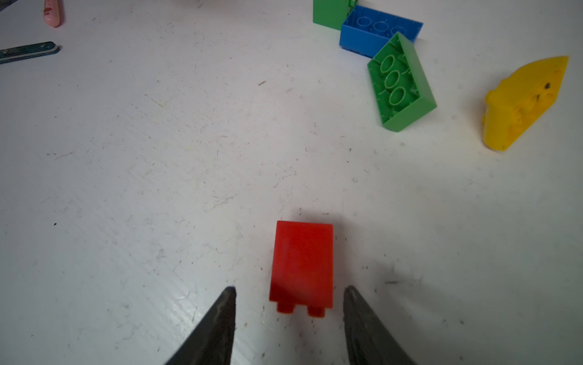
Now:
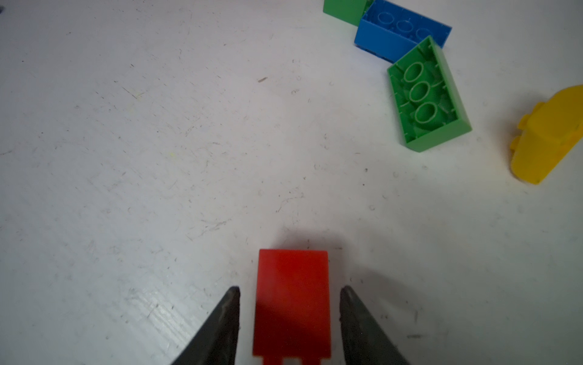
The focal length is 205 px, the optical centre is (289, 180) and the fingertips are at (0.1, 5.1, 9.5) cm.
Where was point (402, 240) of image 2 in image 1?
[381, 205]
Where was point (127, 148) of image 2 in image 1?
[156, 145]
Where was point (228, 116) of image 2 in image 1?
[234, 114]
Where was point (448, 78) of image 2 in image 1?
[414, 65]
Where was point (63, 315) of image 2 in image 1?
[111, 269]
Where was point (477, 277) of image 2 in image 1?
[449, 233]
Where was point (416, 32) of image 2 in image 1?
[391, 30]
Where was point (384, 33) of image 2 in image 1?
[363, 34]
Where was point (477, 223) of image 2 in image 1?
[450, 188]
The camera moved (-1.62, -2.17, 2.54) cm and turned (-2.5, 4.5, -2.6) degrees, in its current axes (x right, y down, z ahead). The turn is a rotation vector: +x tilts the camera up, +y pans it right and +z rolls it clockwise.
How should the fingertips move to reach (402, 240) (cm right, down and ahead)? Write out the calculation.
In image 1: (381, 205)
Lens distortion: small
Without the rotation = (381, 205) rotated by (2.5, -4.5, 2.6) degrees = (361, 199)
Disparity in x = 361 - 402 = -41 px
Pixels from centre = 361 - 289 = 72 px
Depth = (focal length × move right - pixels from centre × move ahead) / disparity = (205 × (-1.62) - 72 × 2.54) / (-41) = (-332.1 - 182.88) / (-41) = -514.98 / (-41) = 12.6 cm
Right of the camera ≈ 6.9 cm
Down from the camera ≈ 3.4 cm
Offset = (right, down, depth) - fingertips = (6.9, 3.4, 12.6) - (0.1, 5.1, 9.5) = (6.8, -1.7, 3.1) cm
Between the fingers? no
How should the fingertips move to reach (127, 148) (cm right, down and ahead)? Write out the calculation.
In image 1: (156, 145)
Lens distortion: small
Without the rotation = (156, 145) rotated by (2.5, -4.5, 2.6) degrees = (133, 127)
Disparity in y = 127 - 148 = -21 px
Pixels from centre = 127 - 180 = -53 px
Depth = (focal length × move down - pixels from centre × move ahead) / disparity = (205 × (-2.17) - (-53) × 2.54) / (-21) = (-444.85 - (-134.62)) / (-21) = -310.23 / (-21) = 14.8 cm
Right of the camera ≈ -11.7 cm
Down from the camera ≈ -2.1 cm
Offset = (right, down, depth) - fingertips = (-11.7, -2.1, 14.8) - (0.1, 5.1, 9.5) = (-11.8, -7.2, 5.3) cm
Between the fingers? no
